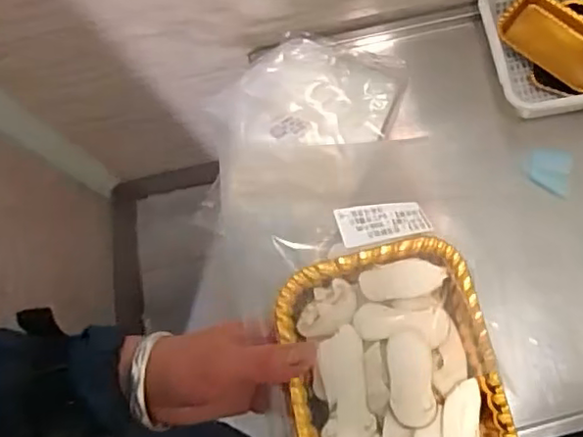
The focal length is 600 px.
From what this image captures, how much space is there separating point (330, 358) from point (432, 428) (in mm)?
73

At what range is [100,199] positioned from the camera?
4.240ft

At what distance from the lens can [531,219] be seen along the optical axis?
33.78 inches

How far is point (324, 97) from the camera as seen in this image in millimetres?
948

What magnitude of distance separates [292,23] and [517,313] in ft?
1.873

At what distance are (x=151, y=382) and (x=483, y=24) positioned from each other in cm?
78.0

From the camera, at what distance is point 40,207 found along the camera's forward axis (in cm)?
122.8

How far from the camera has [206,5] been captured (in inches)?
36.19

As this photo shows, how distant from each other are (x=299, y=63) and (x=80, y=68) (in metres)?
0.334

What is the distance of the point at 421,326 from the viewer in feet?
1.221

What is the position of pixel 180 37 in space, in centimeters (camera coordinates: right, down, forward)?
(-16.3, -28.1, 98.1)

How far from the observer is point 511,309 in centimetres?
84.7

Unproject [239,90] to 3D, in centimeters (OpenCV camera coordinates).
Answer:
(-7.2, -19.5, 94.8)

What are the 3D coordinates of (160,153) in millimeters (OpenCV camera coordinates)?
(-245, -131, 1276)

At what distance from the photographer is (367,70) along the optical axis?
3.169 ft

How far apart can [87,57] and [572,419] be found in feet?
2.895

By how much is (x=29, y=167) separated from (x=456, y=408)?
100.5 cm

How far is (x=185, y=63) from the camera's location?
1.034 metres
